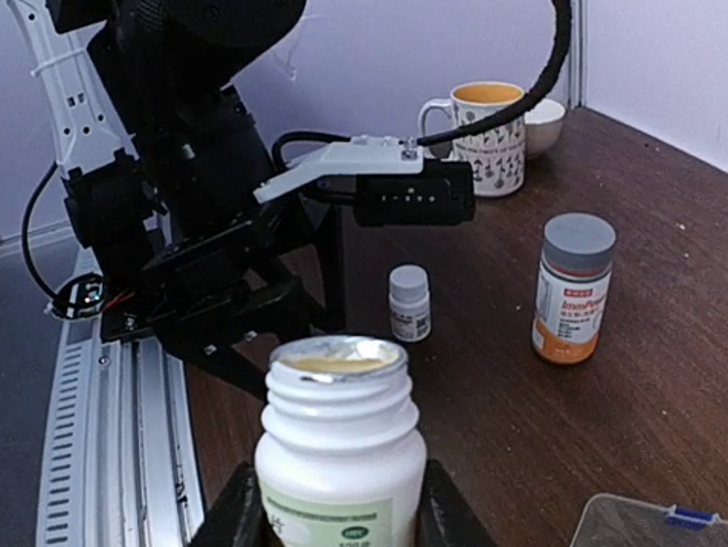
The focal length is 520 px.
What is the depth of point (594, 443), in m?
0.29
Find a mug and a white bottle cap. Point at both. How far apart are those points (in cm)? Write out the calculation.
Mug: at (496, 152), depth ≈ 56.2 cm
White bottle cap: at (408, 278), depth ≈ 39.6 cm
Gap across the image ≈ 17.2 cm
Depth gap = 56.2 - 39.6 = 16.6 cm
Total distance = √(gap across the image² + depth gap²) = √(17.2² + 16.6²) = 23.9 cm
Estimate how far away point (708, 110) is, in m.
0.60
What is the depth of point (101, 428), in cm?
35.9
